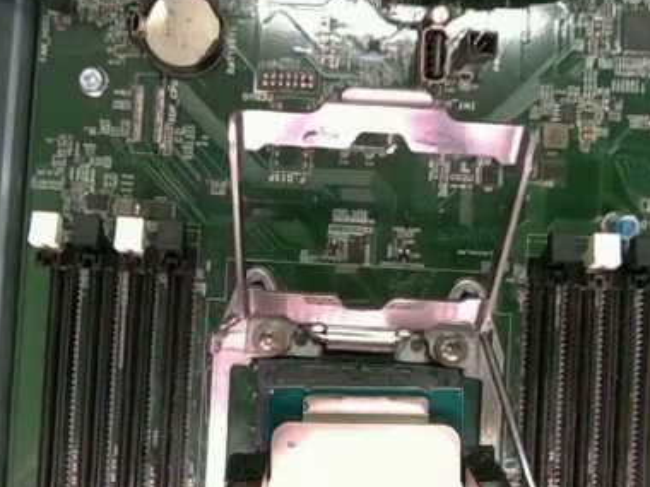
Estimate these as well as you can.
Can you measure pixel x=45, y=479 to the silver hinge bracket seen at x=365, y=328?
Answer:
92 millimetres.
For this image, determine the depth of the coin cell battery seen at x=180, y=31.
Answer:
172 millimetres.
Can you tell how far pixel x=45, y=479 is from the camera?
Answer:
178 millimetres.
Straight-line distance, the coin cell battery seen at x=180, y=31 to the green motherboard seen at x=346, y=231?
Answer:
67 millimetres.
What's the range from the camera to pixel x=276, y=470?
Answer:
148 millimetres.
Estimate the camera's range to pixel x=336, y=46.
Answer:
179 millimetres.
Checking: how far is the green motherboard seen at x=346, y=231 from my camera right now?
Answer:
180 millimetres.
